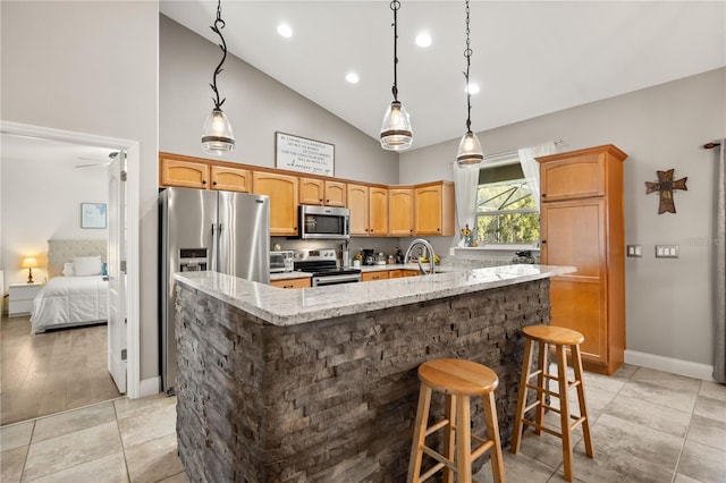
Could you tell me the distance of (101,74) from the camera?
8.87ft

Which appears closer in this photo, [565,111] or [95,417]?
[95,417]

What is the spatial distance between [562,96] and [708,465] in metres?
3.43

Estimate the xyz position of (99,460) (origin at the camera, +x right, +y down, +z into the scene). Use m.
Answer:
(-1.56, 1.30, 2.04)

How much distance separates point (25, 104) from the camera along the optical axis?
2441 millimetres

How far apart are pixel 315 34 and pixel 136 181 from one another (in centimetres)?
234

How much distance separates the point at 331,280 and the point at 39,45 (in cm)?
322

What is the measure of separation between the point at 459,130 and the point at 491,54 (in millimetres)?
1469

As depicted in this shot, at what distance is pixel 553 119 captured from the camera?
412 cm

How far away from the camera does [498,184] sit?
4.77m

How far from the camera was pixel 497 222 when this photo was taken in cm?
478

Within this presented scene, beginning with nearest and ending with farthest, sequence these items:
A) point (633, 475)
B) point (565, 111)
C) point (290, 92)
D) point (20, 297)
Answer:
1. point (633, 475)
2. point (565, 111)
3. point (290, 92)
4. point (20, 297)

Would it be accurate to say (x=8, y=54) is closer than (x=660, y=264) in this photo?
Yes

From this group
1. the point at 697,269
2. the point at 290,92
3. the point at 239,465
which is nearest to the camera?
the point at 239,465

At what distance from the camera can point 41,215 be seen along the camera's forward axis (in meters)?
6.11

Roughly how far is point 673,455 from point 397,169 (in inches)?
193

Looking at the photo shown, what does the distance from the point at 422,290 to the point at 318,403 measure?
0.60 metres

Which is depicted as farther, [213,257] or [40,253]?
[40,253]

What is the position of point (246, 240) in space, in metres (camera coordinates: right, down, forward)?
(-1.17, -0.01, 3.47)

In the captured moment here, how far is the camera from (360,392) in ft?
4.55

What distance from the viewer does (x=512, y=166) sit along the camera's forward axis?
15.2 ft

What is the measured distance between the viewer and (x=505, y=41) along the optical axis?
3256 mm

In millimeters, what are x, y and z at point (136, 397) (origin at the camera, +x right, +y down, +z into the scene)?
(-1857, 1280, 2836)
